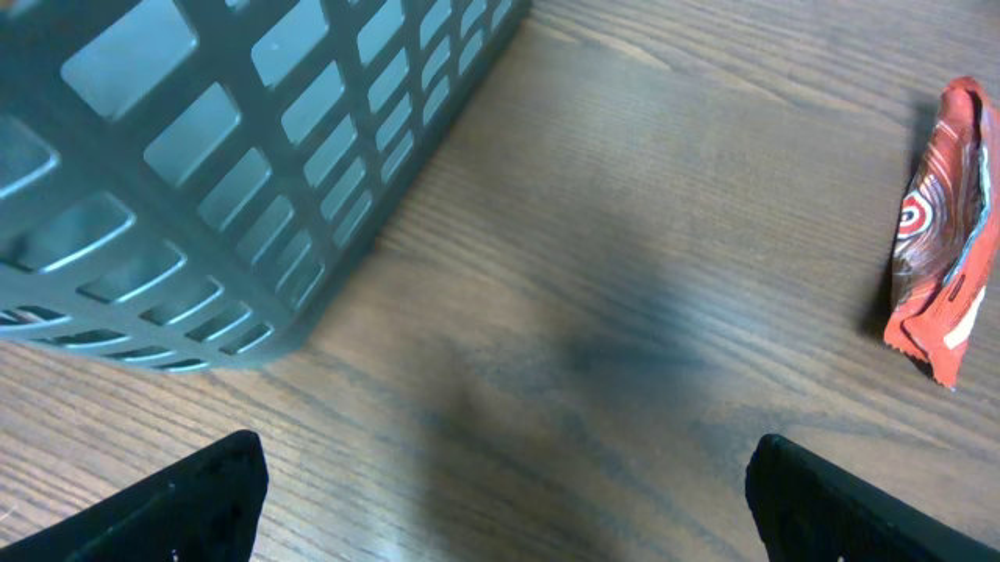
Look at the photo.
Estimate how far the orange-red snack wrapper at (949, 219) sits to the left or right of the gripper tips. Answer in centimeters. Right by 22 cm.
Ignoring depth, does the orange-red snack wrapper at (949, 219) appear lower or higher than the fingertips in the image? Higher.
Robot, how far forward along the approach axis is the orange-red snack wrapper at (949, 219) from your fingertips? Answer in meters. 0.16 m.
